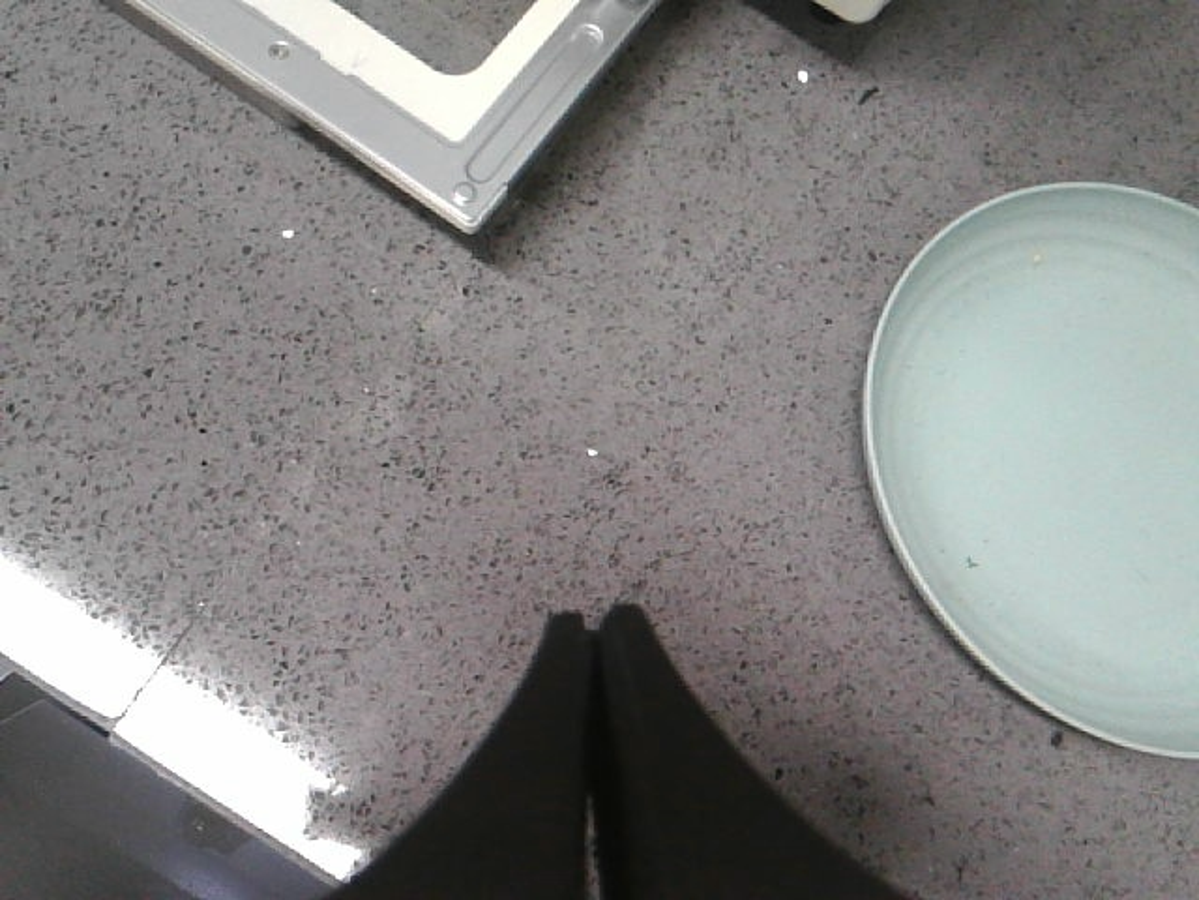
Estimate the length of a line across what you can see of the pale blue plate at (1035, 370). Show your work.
Actual size: about 18.2 cm
Edge pixels: (1031, 190), (1031, 700)
Apparent size = 700 - 190 = 510 px
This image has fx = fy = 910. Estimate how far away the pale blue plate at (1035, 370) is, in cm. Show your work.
Depth = focal length * actual size / apparent size = 910 * 18.2 / 510 = 32.5 cm
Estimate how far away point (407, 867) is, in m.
0.065
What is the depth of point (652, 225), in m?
0.342
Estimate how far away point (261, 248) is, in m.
0.314
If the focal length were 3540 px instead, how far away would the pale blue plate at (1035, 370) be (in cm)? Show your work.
Depth = focal length * actual size / apparent size = 3540 * 18.2 / 510 = 126.3 cm
